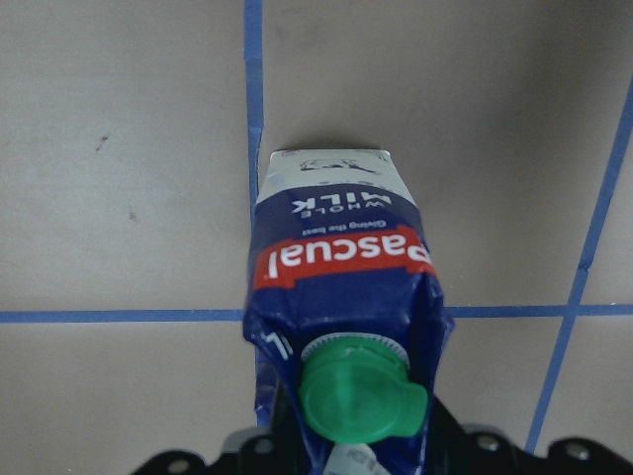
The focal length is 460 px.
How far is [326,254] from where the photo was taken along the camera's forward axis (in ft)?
0.45

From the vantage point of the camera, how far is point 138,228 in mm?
310

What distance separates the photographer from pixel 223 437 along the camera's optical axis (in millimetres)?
392

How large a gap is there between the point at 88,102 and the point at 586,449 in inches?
11.49

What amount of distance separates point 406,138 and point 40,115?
22.4cm

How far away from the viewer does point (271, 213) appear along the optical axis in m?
0.17

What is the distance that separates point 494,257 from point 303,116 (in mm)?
170

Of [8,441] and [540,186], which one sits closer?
[540,186]

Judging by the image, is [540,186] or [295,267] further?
[540,186]

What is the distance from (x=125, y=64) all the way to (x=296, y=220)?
180 millimetres

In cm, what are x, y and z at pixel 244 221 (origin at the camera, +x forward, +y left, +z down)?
(31.2, 5.0, -1.1)

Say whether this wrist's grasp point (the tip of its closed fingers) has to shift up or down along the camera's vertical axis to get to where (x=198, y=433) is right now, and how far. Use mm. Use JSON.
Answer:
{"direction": "down", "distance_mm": 109}

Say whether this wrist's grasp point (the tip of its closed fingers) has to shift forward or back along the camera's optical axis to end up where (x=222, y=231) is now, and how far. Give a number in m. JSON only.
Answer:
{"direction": "forward", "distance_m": 0.154}

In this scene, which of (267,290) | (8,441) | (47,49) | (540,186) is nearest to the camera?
(267,290)

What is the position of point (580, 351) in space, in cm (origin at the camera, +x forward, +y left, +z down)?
(37.4, -21.3, 9.3)

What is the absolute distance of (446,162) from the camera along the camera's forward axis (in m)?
0.30

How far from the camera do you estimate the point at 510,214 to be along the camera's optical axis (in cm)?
31.9

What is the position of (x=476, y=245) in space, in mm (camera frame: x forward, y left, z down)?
(328, -112, 6)

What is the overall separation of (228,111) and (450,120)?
13.8 centimetres

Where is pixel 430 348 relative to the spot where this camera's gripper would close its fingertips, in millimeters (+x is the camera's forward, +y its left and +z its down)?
(-33, -19, -27)

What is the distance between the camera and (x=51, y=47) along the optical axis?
0.26 meters

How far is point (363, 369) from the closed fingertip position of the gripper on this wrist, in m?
0.05

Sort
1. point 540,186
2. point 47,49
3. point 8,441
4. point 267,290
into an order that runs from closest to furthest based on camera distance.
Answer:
point 267,290 < point 47,49 < point 540,186 < point 8,441

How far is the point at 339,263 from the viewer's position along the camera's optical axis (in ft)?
0.44

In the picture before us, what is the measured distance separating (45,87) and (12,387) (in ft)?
0.78

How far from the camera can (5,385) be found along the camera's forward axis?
0.36m

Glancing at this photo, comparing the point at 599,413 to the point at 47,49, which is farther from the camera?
the point at 599,413
